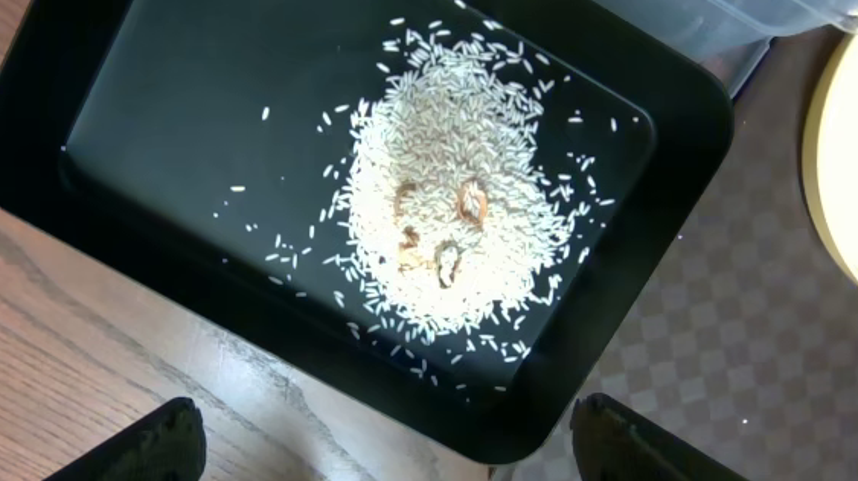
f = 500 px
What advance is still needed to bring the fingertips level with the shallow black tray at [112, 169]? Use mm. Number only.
161
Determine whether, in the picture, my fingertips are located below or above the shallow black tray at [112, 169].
below
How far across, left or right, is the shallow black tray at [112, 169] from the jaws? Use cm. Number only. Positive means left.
13.2
